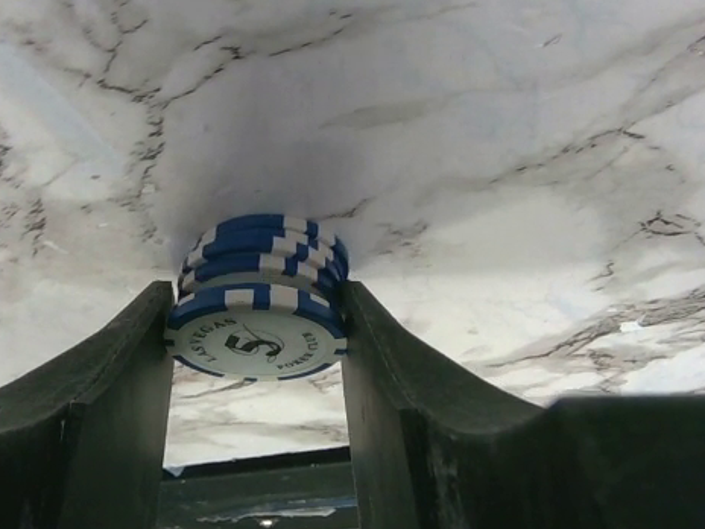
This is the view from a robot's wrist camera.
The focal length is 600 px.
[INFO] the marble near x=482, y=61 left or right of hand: Right.
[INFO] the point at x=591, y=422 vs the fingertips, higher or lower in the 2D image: Lower.
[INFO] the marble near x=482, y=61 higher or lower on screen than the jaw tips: Higher.
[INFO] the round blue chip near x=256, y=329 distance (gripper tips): 24 mm.
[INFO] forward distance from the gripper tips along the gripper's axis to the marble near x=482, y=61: 7 mm.
